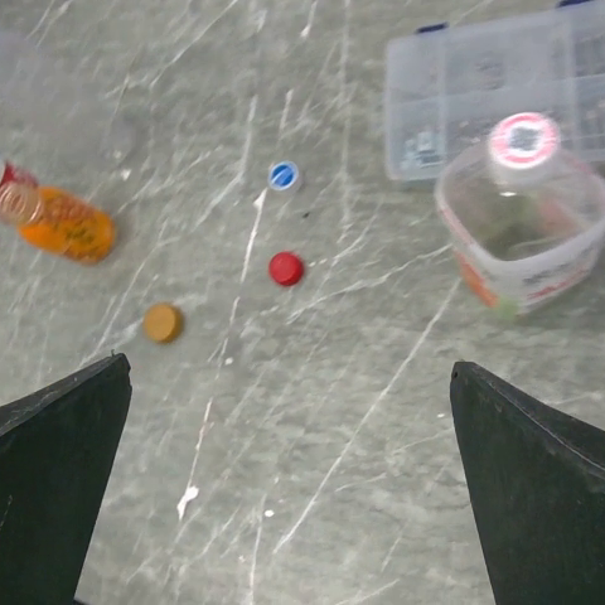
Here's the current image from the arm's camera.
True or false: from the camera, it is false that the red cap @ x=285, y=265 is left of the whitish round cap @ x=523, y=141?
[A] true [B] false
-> B
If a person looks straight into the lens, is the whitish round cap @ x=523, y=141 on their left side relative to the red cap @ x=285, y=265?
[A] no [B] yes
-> B
